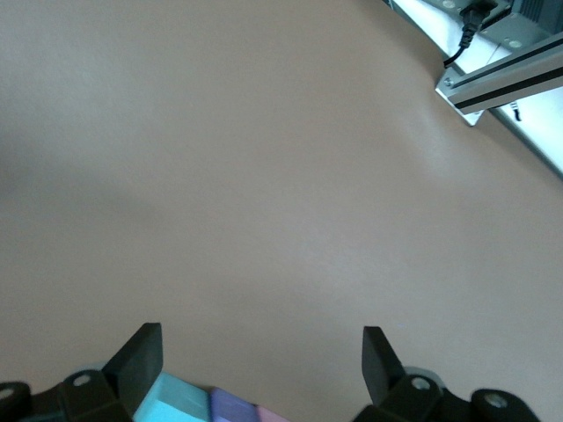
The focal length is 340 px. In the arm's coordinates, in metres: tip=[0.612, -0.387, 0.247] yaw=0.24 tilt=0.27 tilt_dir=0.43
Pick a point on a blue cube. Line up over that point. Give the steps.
Blue cube: pixel (179, 401)
Spot straight below the gripper: (220, 260)
Offset right in the image ≈ -0.050 m
Offset up in the image ≈ -0.142 m
Image right, in the arm's axes = (cos(yaw), sin(yaw)) = (cos(0.24), sin(0.24)) = (0.971, 0.238)
Image up, in the arm's axes = (-sin(yaw), cos(yaw)) = (-0.238, 0.971)
Move = offset right * image right + offset up * image up = -0.050 * (0.971, 0.238) + (-0.142) * (-0.238, 0.971) = (-0.015, -0.150) m
Target = tip + move = (0.612, -0.387) + (-0.015, -0.150) = (0.597, -0.537) m
Length of the move = sqrt((-0.015)^2 + (-0.150)^2) = 0.151 m
Already lined up (within 0.02 m)? 0.151 >= 0.02, so no
